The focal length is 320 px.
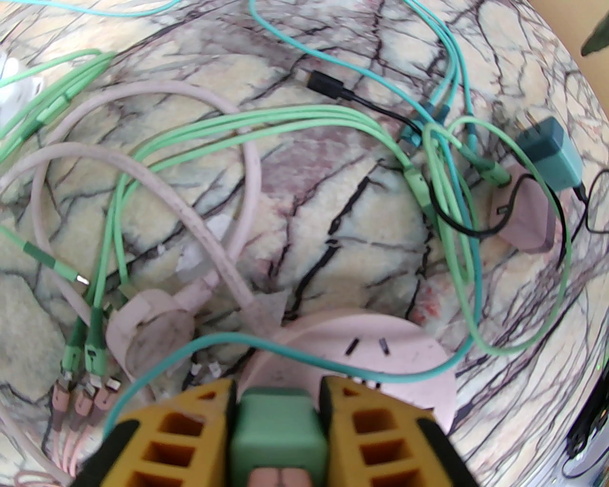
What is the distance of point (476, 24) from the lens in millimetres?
185

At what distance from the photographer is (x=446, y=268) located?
0.494 feet

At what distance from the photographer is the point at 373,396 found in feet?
0.240

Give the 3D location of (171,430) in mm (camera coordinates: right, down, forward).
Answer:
(-27, 51, 67)

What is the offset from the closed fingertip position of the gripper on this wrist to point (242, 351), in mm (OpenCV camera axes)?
(-11, 8, 46)

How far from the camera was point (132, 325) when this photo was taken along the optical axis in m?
0.103

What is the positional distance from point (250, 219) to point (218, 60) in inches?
3.70

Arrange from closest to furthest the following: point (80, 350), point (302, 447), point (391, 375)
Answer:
point (302, 447)
point (391, 375)
point (80, 350)

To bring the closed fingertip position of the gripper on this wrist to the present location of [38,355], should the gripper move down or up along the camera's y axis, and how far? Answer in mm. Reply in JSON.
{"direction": "down", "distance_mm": 22}

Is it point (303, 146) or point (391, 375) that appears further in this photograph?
point (303, 146)

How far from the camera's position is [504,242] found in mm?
156

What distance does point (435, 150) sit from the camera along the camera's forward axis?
0.147 m

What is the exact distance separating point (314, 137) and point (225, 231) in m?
0.064

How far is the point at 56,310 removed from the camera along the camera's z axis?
13.2 centimetres

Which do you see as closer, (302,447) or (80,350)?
(302,447)

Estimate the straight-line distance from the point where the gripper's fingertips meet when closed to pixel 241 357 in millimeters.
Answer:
48

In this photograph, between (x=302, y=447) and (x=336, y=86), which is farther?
(x=336, y=86)

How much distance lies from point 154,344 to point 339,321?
0.233 ft

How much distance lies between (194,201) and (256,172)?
0.104ft

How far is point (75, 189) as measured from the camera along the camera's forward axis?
141 millimetres

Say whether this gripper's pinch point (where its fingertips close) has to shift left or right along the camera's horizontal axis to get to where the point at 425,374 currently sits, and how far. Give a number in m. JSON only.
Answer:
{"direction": "right", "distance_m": 0.063}

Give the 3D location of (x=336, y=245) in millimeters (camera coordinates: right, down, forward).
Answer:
(27, 5, 148)

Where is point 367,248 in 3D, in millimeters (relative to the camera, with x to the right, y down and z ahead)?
(43, 6, 149)

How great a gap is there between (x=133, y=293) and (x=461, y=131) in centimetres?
20.3

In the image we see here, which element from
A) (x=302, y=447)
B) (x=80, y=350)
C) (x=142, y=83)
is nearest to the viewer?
(x=302, y=447)

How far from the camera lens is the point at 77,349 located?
0.126 metres

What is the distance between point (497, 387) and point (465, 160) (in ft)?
0.478
